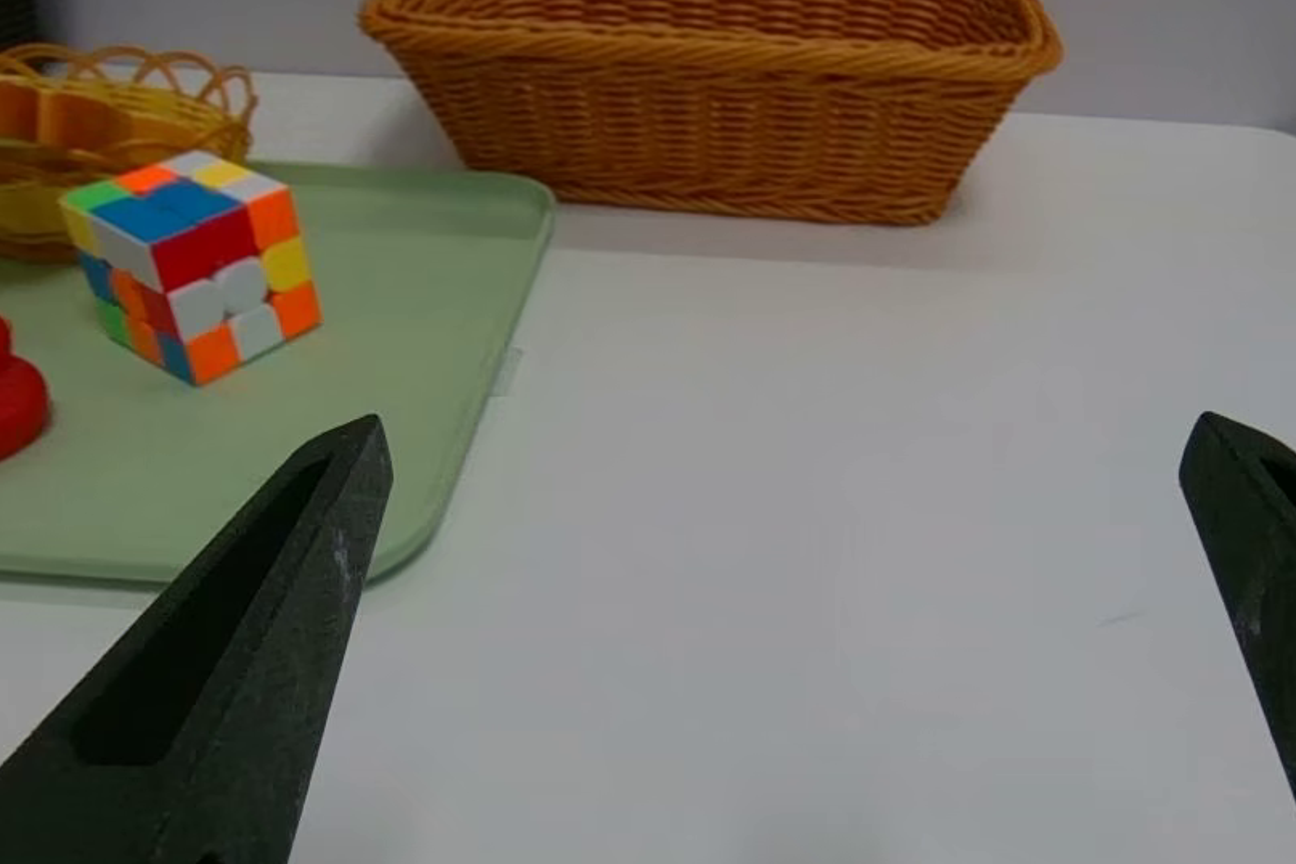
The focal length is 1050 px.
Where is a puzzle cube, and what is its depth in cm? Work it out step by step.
Position in the image: (188, 224)
Endpoints: (163, 162), (231, 370)
Apparent size = √((231 − 163)² + (370 − 162)²) = 219 px
Physical size ≈ 7.6 cm
Depth = focal length × physical size / apparent size = 1050 × 7.6 / 219 = 36.4 cm
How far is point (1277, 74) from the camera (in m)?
0.575
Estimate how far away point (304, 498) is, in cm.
10.3
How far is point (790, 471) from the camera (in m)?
0.338
